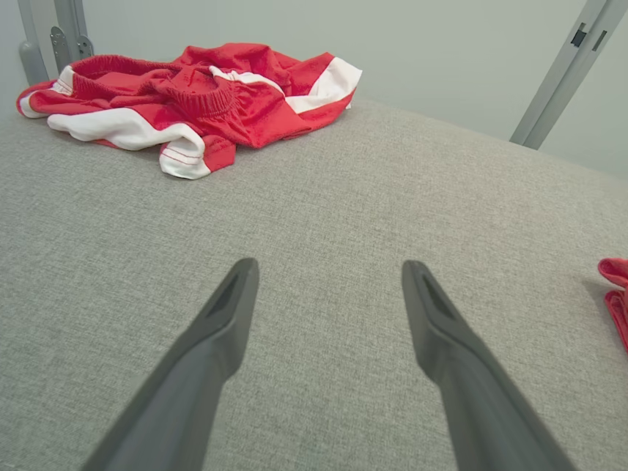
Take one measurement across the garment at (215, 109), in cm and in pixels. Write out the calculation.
Physical size ≈ 26.6 cm
Endpoints: (50, 127), (351, 96)
Size in pixels = √((351 − 50)² + (127 − 96)²) = 303 px
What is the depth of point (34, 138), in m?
0.266
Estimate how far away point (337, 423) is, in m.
0.167
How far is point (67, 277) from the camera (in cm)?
18.9
